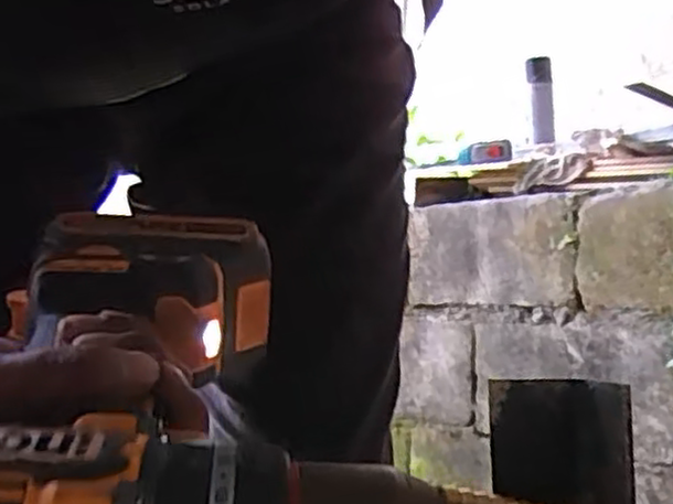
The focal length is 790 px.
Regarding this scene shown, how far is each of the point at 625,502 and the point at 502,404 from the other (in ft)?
0.167

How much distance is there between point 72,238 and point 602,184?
1.021 metres

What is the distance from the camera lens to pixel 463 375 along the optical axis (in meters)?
1.379

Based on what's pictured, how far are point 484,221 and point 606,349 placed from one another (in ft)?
1.054

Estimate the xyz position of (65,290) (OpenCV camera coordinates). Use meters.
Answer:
(-0.118, 0.017, 0.350)

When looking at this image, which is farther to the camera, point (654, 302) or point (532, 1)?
point (532, 1)

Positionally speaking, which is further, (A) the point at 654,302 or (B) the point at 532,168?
(B) the point at 532,168

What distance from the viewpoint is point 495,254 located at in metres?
1.347

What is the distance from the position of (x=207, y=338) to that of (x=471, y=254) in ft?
3.493

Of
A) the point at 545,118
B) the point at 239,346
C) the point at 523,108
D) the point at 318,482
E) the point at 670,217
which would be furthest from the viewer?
the point at 523,108

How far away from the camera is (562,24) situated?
1.864 m

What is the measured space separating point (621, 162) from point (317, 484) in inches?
45.38

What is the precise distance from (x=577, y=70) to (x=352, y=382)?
61.70 inches

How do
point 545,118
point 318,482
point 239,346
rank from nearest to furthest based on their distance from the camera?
1. point 318,482
2. point 239,346
3. point 545,118

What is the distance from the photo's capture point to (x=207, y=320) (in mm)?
361

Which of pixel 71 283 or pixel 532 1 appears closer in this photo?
pixel 71 283

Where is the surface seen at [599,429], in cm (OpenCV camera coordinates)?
(8.7, 5.9, 25.7)

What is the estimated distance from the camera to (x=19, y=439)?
8.67 inches

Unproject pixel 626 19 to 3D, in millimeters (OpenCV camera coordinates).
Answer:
(648, -518, 1786)

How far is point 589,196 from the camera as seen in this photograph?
1233 mm

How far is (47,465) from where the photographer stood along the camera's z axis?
21.1 cm

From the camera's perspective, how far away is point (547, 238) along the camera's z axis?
1.276 metres

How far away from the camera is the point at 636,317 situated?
113.7cm
